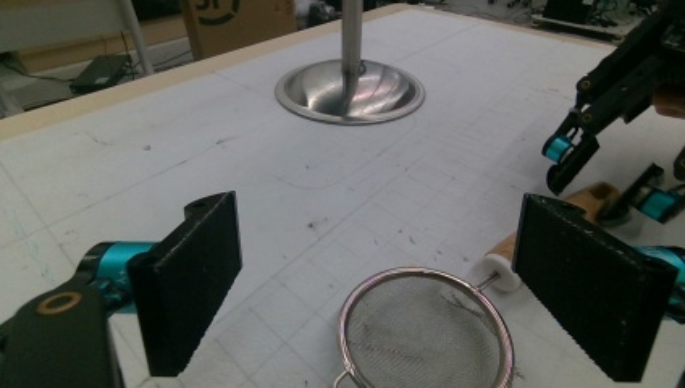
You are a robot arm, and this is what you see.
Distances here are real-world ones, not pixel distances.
The straight-line distance between the point at (328, 359) and the point at (506, 70) is 15.4 inches.
Of the point at (328, 359) and the point at (603, 89), the lower depth value goes to the point at (328, 359).
The segment joining the point at (603, 89) and the point at (506, 16) has a length of 138.7 inches.
Between the point at (193, 312) and the point at (386, 330), the greater distance from the camera belongs to the point at (386, 330).
From the look of it, the point at (506, 16) is 122.6 inches from the camera.
Comparing how far the point at (506, 70) and the point at (516, 278) are from the camera, the farther is the point at (506, 70).
